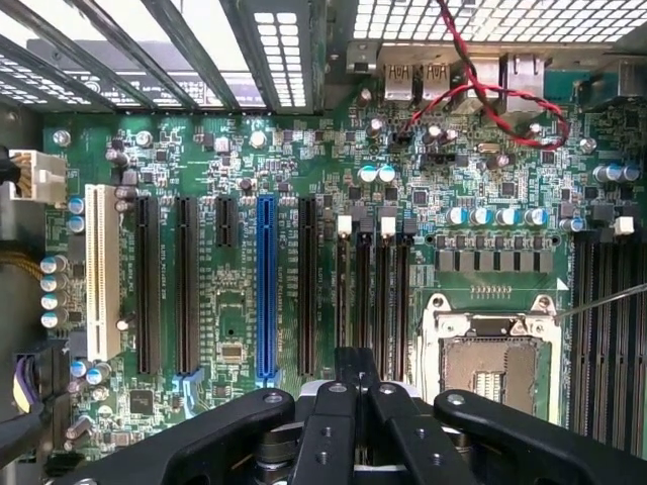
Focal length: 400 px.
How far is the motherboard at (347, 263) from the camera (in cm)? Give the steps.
Actual span: about 27.2 cm
Opposite edges: (44, 284), (575, 248)
Span in the image = sqrt((575 - 44)^2 + (284 - 248)^2) = 532 px
Depth = focal length * actual span / span in the image = 400 * 27.2 / 532 = 20.5 cm
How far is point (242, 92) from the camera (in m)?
0.177
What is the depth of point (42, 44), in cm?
13.2
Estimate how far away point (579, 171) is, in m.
0.206
